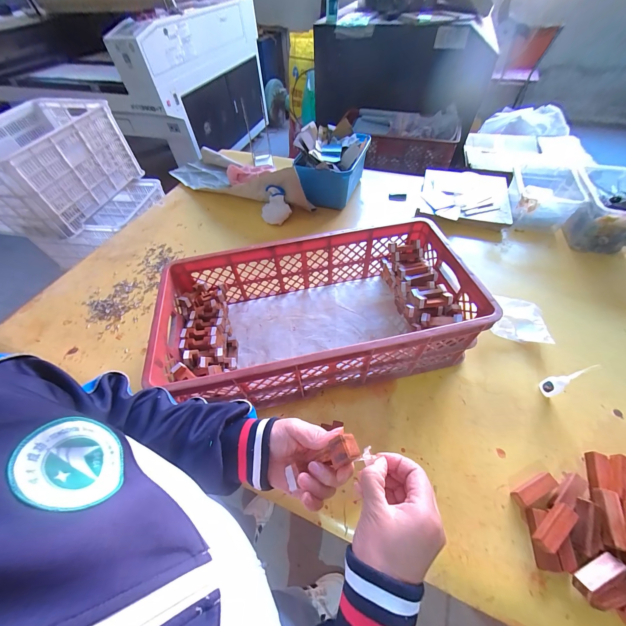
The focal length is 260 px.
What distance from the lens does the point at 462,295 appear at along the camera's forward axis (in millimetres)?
570

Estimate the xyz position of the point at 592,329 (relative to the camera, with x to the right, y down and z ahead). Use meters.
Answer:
(0.697, 0.042, 0.659)

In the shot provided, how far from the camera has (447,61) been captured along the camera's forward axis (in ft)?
4.525

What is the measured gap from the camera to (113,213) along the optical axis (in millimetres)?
1492

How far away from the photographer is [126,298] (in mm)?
780

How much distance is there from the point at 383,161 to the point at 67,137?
4.662 feet

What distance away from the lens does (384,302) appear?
0.716m

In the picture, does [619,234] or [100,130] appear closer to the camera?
[619,234]

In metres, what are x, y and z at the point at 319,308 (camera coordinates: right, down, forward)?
(0.016, -0.011, 0.711)

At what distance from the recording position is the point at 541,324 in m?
0.633

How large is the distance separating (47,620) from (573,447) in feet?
2.435

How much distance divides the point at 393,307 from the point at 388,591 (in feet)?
1.907

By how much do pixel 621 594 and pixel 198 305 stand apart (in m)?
0.869

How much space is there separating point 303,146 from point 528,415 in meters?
0.982

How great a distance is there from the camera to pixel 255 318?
27.72 inches

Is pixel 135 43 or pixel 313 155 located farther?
pixel 135 43

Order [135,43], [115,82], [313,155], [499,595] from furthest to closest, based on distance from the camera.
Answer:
[115,82], [135,43], [313,155], [499,595]

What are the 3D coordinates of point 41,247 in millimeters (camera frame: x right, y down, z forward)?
(-1312, -319, 1279)

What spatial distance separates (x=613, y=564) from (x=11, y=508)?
70.0 centimetres

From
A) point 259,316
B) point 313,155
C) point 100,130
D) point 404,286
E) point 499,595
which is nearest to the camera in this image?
point 499,595

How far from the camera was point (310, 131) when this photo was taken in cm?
101.4

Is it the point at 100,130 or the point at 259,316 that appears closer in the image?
the point at 259,316

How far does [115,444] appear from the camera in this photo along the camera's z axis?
0.650 ft
